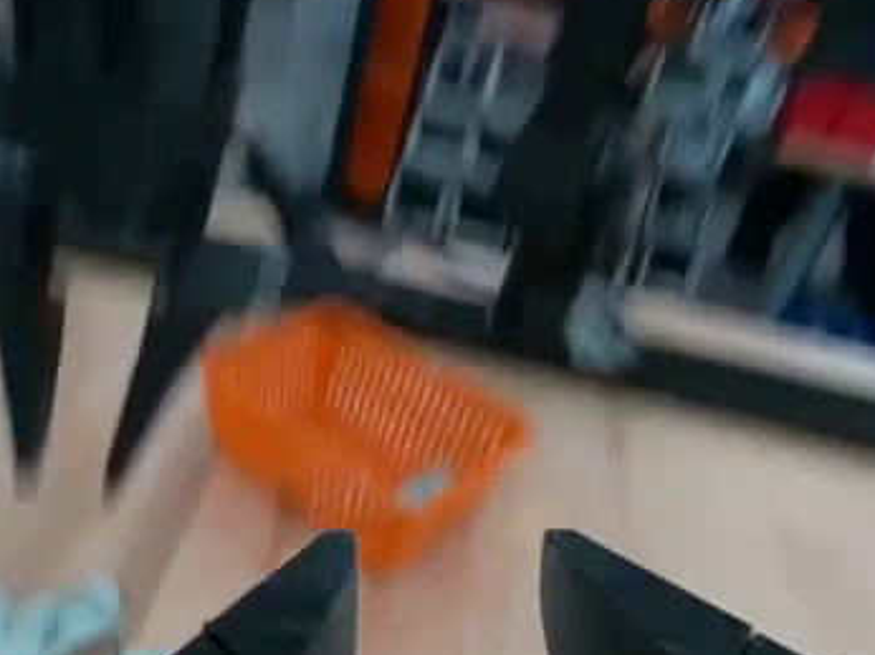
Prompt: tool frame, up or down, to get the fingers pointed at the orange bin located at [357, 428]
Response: down

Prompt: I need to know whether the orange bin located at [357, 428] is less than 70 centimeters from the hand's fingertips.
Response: yes

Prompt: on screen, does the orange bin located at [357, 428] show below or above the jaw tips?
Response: above

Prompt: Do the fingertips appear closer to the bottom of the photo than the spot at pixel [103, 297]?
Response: yes

